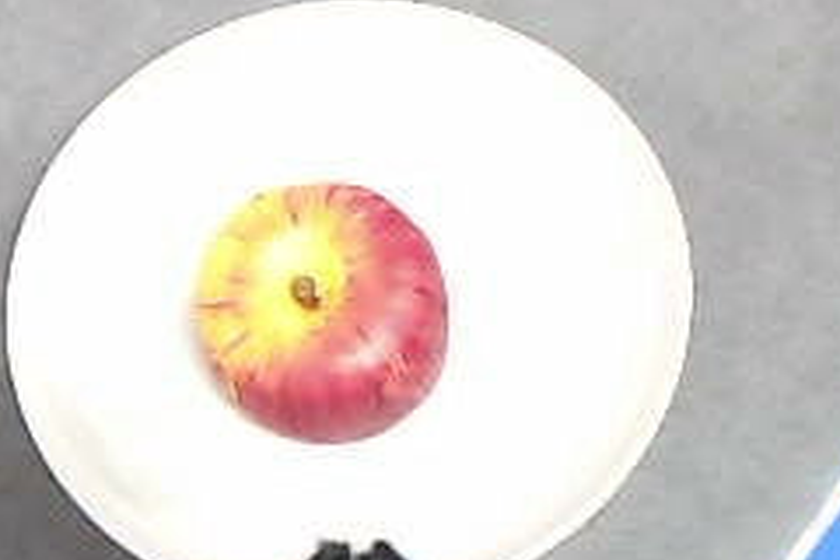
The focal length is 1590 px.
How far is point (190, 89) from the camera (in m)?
0.503
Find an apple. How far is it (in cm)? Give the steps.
Pixel: (316, 285)
Endpoints: (320, 183), (320, 442)
Apparent size = 442 − 183 = 259 px
True size ≈ 7.4 cm
Distance = focal length × true size / apparent size = 1590 × 7.4 / 259 = 45.4 cm
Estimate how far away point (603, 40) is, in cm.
52.7
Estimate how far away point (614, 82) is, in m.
0.519
